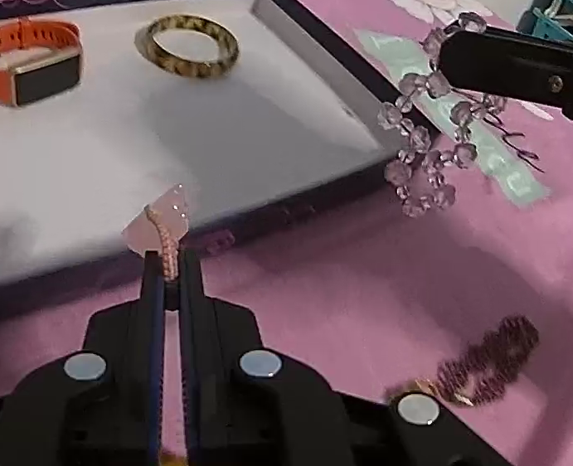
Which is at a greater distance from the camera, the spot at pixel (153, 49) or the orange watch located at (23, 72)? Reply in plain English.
As for the spot at pixel (153, 49) and the orange watch located at (23, 72), the farther away is the spot at pixel (153, 49).
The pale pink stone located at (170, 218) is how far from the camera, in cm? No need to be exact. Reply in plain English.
The distance from the camera to the pale pink stone located at (170, 218) is 14 centimetres.
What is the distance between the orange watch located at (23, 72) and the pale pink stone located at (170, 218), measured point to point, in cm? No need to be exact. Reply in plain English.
A string stretched from the orange watch located at (23, 72) to the pale pink stone located at (170, 218) would measure 14 centimetres.
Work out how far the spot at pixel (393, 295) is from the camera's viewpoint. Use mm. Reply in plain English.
From the viewpoint of this photo, the spot at pixel (393, 295) is 244 millimetres away.
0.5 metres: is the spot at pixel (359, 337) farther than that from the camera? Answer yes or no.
no
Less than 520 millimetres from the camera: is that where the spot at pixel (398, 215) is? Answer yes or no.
yes
